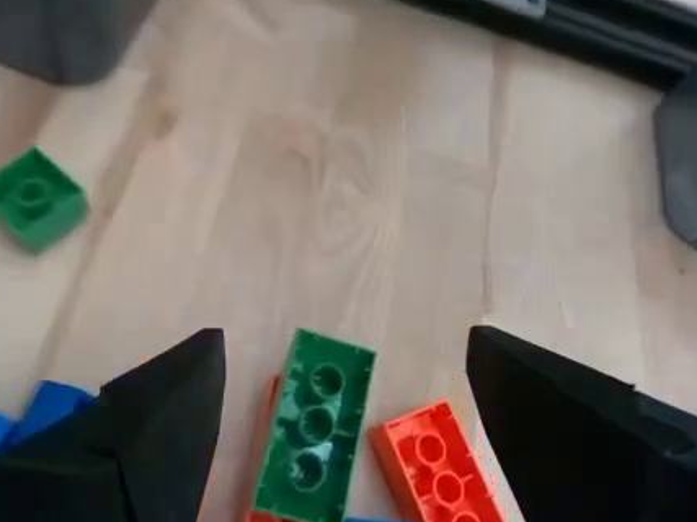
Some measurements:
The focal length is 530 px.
distance between the long green block located at (317, 421) and pixel (97, 411)	5.2 inches.
depth order the long green block located at (317, 421) vs pixel (686, 294) - farther	Pixel (686, 294).
line length pixel (686, 294) to pixel (514, 144)	5.2 inches.
farther one between pixel (436, 31) and pixel (327, 320)	Pixel (436, 31).
camera-to-pixel (97, 411) distance	2.5 inches.
